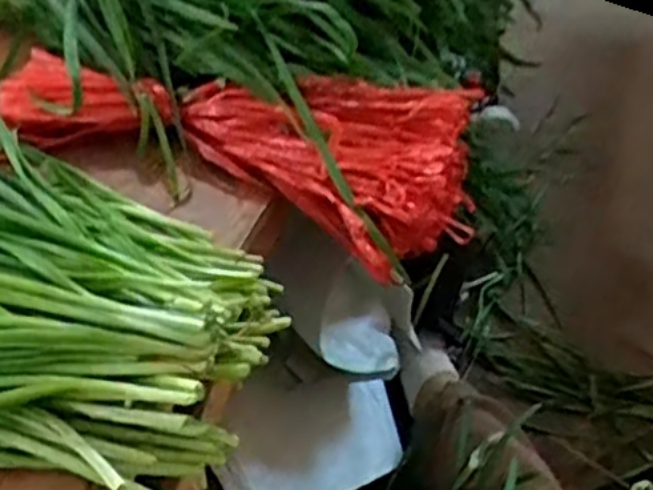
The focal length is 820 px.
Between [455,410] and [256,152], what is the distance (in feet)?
1.208

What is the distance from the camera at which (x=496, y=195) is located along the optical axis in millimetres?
1000

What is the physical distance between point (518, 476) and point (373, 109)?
326 mm

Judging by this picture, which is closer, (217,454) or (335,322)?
(217,454)

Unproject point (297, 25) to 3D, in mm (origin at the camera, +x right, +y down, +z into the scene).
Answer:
(-20, -150, 563)

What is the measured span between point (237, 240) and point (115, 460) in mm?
165

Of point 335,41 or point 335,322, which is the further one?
point 335,322

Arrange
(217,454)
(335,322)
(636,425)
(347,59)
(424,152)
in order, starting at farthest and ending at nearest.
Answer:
(636,425) → (335,322) → (347,59) → (424,152) → (217,454)

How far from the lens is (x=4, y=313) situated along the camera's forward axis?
39.2cm

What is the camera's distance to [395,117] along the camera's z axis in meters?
0.509

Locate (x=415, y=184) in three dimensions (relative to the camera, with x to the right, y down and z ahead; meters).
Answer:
(0.052, -0.035, 0.480)

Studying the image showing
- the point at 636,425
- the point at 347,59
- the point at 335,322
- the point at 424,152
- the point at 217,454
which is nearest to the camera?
the point at 217,454

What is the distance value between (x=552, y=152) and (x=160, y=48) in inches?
27.89

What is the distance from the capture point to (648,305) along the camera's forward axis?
1.039m

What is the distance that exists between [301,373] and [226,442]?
0.364 m

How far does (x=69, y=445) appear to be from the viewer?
0.376 m

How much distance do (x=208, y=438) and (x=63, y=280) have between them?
10.0 cm

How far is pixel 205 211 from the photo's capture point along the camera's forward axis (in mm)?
520

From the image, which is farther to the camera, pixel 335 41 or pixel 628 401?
pixel 628 401

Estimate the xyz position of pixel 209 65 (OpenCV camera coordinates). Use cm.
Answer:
(-7.9, -12.1, 55.4)

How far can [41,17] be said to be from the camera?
657mm

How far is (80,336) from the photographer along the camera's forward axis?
1.266 ft

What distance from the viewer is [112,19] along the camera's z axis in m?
0.572
